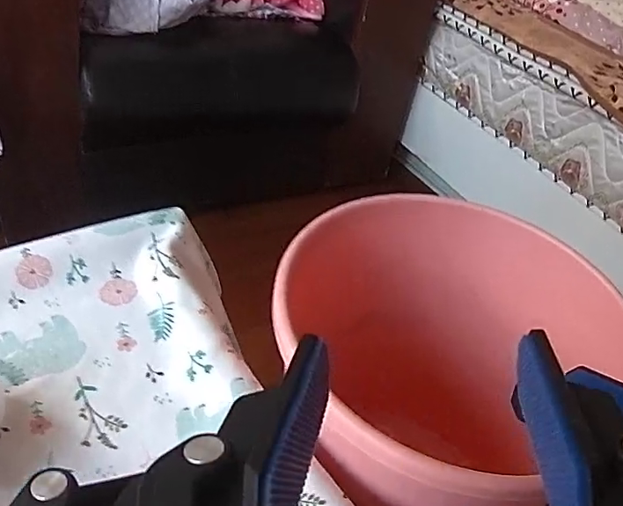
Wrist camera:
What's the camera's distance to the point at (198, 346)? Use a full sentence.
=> As far as I can tell, the point at (198, 346) is 0.282 meters from the camera.
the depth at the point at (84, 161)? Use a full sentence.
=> The depth at the point at (84, 161) is 0.894 meters.
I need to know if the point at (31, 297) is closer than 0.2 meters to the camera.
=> no
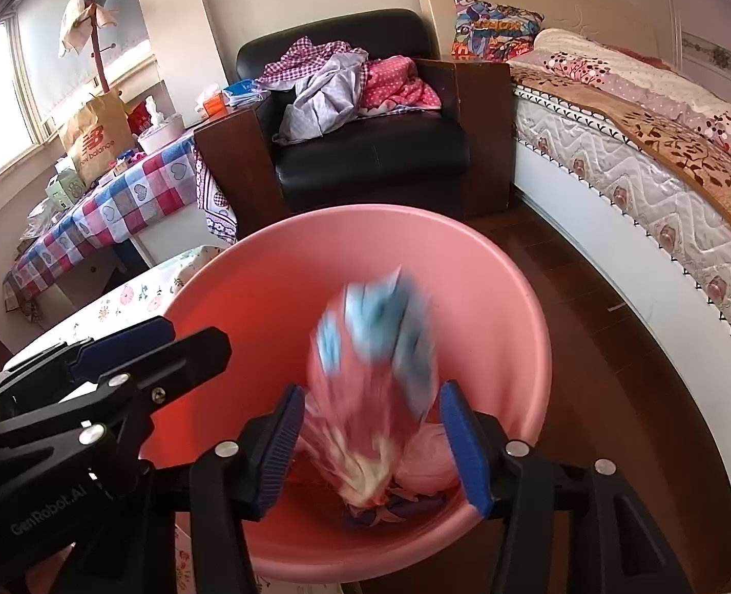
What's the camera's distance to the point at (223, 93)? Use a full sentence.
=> As far as I can tell, the point at (223, 93) is 0.945 meters from the camera.
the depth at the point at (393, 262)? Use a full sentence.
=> The depth at the point at (393, 262) is 0.232 meters.
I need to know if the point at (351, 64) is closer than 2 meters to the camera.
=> yes
